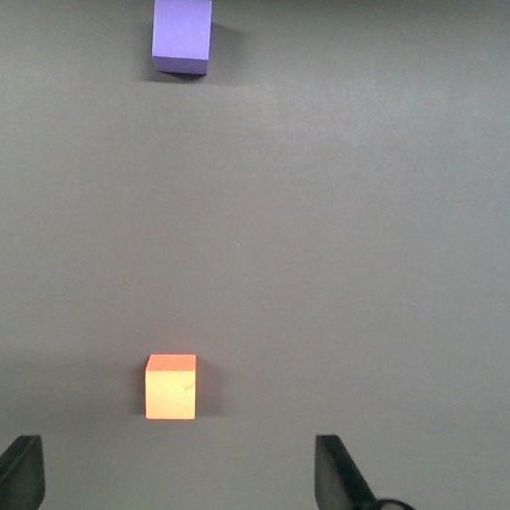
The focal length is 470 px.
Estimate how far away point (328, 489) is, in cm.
13.4
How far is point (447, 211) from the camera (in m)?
0.582
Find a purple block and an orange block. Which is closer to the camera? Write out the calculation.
Purple block: pixel (181, 35), depth ≈ 48.9 cm
Orange block: pixel (170, 388), depth ≈ 55.7 cm
Comparison: 48.9 < 55.7
Answer: purple block
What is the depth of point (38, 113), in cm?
55.8
